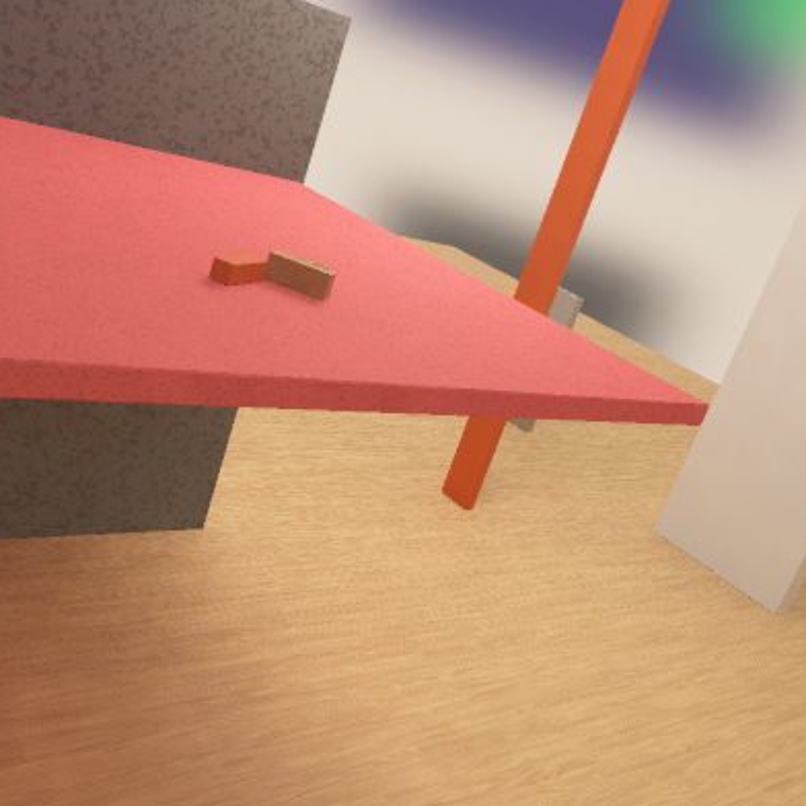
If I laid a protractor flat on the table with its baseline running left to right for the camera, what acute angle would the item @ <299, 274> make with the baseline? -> 14 deg.
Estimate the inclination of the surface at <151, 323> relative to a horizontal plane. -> 0 deg.
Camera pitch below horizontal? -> 18 deg.
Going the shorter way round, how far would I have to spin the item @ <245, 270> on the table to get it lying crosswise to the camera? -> 67 deg.
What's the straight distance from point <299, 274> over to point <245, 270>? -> 7 centimeters.
